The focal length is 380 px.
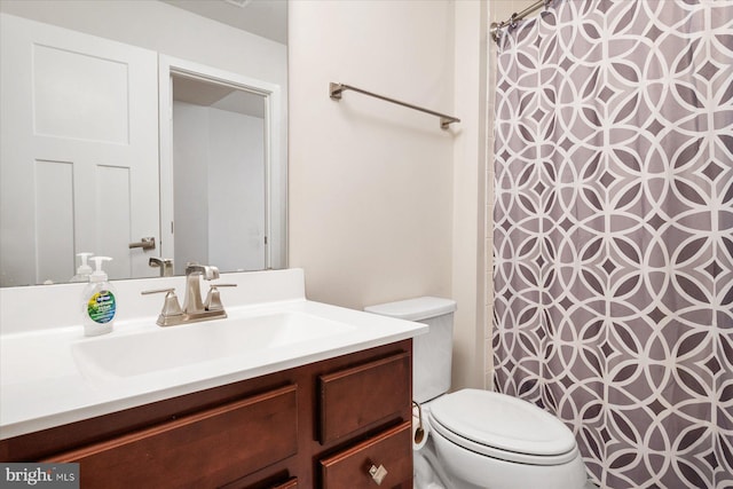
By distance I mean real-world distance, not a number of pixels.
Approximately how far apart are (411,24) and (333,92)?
0.57m

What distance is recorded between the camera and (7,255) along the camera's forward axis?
0.83 meters

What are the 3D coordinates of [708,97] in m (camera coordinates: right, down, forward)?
(0.95, -0.41, 1.06)

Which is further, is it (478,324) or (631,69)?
(478,324)

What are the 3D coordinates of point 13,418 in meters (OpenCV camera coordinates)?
(-0.40, 0.20, 0.43)

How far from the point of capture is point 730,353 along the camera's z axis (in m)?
1.02

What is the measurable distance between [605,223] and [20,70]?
1655 millimetres

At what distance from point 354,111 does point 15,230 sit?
1.04 metres

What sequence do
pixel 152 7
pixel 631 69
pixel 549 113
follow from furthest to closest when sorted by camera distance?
1. pixel 549 113
2. pixel 631 69
3. pixel 152 7

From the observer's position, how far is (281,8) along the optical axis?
3.98 feet

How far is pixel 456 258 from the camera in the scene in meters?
1.78

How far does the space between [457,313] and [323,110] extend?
1.06 m

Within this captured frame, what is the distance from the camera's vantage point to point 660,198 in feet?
3.71

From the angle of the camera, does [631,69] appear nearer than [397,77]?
Yes

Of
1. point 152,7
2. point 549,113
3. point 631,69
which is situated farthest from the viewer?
point 549,113

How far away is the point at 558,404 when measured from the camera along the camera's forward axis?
4.67 feet

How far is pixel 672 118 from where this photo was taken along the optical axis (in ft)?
3.65

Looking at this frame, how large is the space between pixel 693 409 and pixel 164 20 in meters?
1.85

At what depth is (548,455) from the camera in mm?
1018

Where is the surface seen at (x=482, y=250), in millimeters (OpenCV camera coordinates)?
(523, 26, 1703)

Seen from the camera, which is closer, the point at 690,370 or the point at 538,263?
the point at 690,370

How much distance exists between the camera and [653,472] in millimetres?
1164

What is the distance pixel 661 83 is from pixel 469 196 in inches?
30.1
